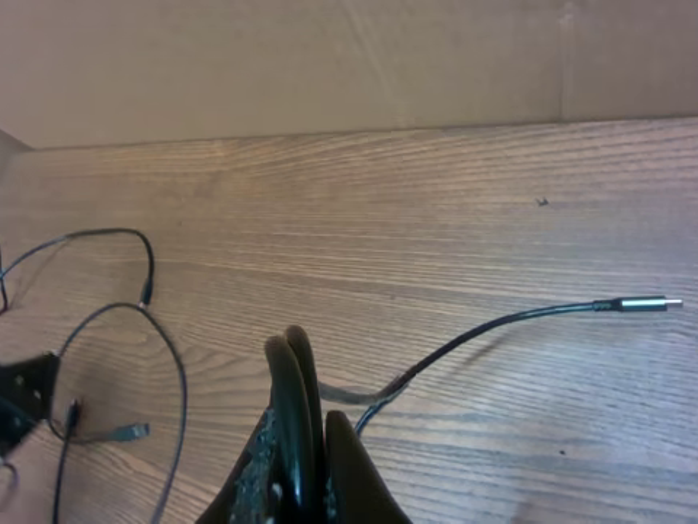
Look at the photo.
Question: I want to know how far the brown wall located at (295, 66) is from the camera. Reply in plain English.
Answer: Roughly 428 millimeters.

Question: I want to know how far the plug located at (643, 304) is from the camera. Reply in plain English.
Answer: Roughly 349 millimeters.

Question: I want to know how far point (32, 485) is from the camera. Reply in plain English.
Answer: Roughly 518 millimeters.

Question: I want to know how far point (138, 376) is from the camera. Reply in plain English.
Answer: Roughly 510 millimeters.

